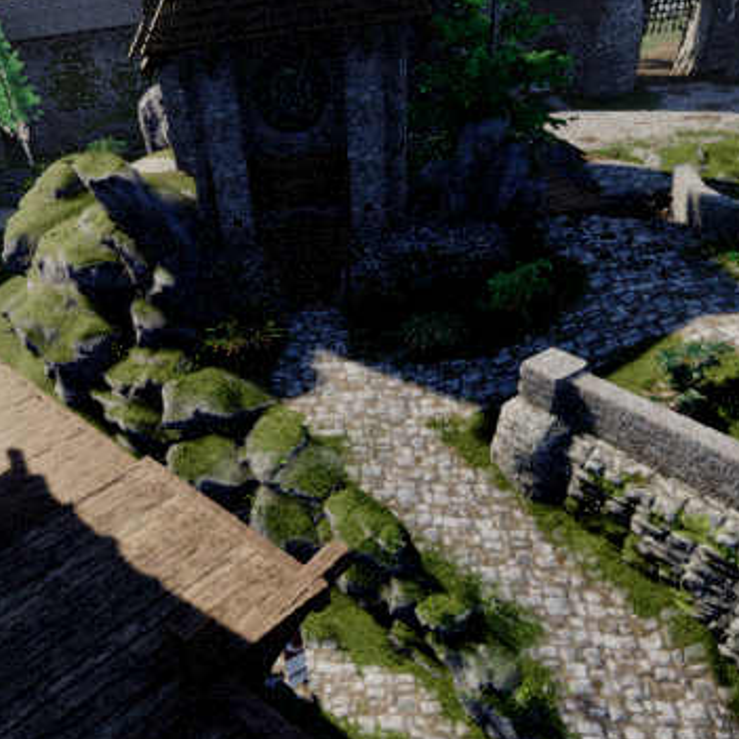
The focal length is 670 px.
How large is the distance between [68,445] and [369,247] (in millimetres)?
12119

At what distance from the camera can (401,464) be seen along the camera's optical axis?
54.3ft

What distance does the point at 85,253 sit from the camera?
20.5m

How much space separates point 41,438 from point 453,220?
45.1 ft

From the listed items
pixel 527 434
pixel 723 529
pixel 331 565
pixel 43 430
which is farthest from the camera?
pixel 527 434

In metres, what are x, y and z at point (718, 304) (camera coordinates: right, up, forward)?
(8.06, 1.32, 17.60)

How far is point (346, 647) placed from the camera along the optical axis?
46.1ft

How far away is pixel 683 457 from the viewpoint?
1344 cm

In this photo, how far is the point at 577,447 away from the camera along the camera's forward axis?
15.0m

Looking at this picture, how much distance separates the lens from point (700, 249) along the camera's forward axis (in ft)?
66.3

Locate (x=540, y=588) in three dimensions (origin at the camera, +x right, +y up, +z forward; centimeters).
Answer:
(353, -467, 1419)

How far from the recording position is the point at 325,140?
65.1 ft

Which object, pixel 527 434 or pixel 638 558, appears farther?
pixel 527 434

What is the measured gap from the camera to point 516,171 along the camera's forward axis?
2021 cm

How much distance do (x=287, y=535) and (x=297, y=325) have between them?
7612 millimetres

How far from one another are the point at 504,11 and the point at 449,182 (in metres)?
37.5

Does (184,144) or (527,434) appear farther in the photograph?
(184,144)

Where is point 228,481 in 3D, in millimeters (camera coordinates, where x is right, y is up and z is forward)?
(-3642, -2896, 16696)

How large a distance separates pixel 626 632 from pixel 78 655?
10868 mm

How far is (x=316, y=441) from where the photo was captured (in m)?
17.1

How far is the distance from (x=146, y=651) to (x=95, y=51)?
5822 centimetres

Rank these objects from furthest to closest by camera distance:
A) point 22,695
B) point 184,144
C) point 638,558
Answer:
1. point 184,144
2. point 638,558
3. point 22,695

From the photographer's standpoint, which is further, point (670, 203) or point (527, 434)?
point (670, 203)
